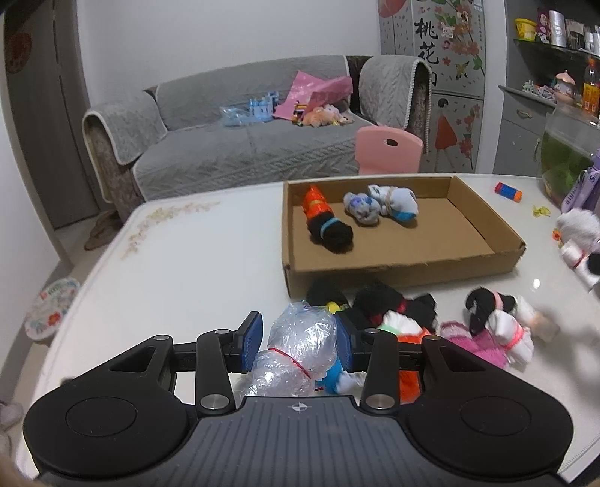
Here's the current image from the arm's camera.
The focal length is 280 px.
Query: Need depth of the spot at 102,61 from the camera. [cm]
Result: 116.0 cm
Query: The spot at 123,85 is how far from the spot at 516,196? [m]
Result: 2.088 m
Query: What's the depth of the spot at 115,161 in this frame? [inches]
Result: 41.5 in
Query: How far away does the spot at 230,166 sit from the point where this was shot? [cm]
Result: 113.3 cm
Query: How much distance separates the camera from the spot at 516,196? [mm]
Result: 466 mm
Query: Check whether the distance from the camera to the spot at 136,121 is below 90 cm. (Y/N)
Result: N
